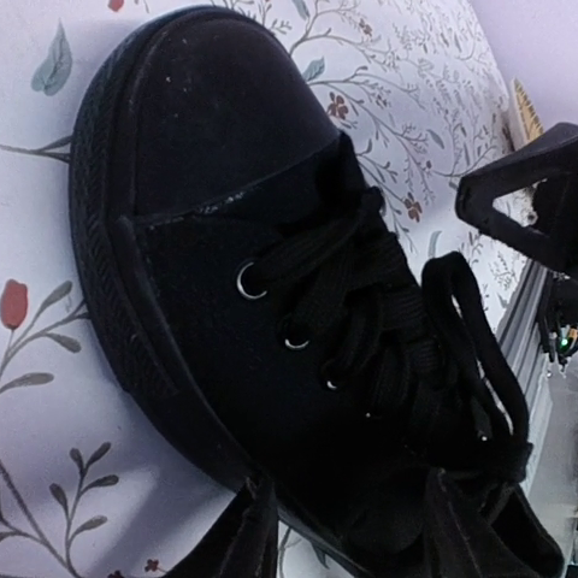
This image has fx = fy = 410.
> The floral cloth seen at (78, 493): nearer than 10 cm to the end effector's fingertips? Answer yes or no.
yes
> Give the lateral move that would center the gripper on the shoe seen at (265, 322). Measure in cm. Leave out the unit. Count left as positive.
1.9
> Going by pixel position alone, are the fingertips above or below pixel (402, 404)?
below
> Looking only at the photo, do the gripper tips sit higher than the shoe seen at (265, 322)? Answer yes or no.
no
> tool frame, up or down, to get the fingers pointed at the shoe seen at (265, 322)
up
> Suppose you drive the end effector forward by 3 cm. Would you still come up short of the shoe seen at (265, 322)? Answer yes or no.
no
